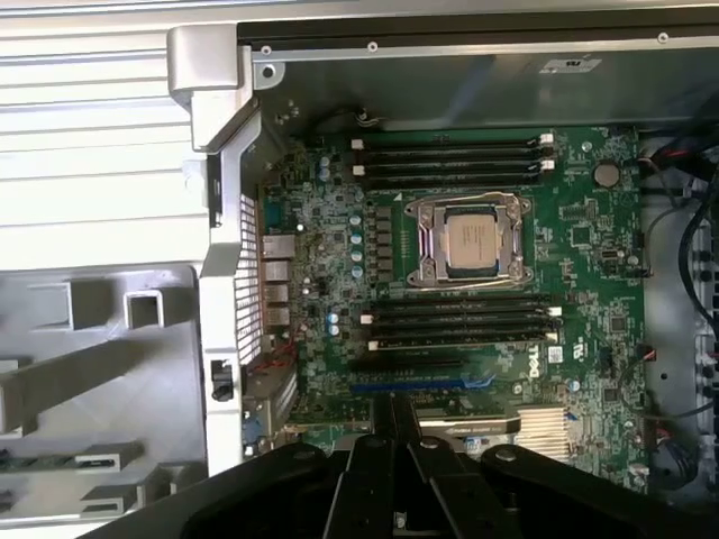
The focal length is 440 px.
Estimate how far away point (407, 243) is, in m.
0.356
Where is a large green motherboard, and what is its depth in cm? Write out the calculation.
Pixel: (508, 353)
Edge pixels: (450, 131), (458, 436)
Span in the image = sqrt((458 - 450)^2 + (436 - 131)^2) = 305 px
True span ≈ 23.0 cm
Depth = focal length * true span / span in the image = 440 * 23.0 / 305 = 33.2 cm
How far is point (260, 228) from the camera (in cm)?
32.9
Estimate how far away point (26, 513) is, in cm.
37.3
